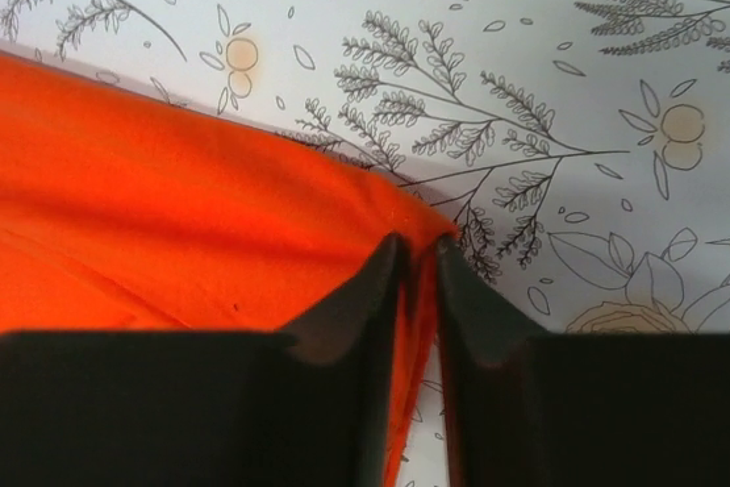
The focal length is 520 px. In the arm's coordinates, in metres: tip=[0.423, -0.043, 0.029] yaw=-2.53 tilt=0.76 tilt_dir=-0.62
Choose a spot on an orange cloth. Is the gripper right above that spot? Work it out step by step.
Orange cloth: at (153, 215)
Going straight down, the gripper lands at: (424, 238)
Gap right in the image ≈ -0.101 m
Gap up in the image ≈ 0.001 m
Image right, in the arm's axes = (cos(yaw), sin(yaw)) = (cos(-2.53), sin(-2.53)) = (-0.819, -0.574)
Image up, in the arm's axes = (-sin(yaw), cos(yaw)) = (0.574, -0.819)
Move = gap right × image right + gap up × image up = -0.101 × (-0.819, -0.574) + 0.001 × (0.574, -0.819) = (0.083, 0.057) m
Goal = tip + move = (0.423, -0.043) + (0.083, 0.057) = (0.506, 0.014) m
Length of the move = √(0.083² + 0.057²) = 0.101 m
Lined up (within 0.02 m)? 0.101 ≥ 0.02, so no
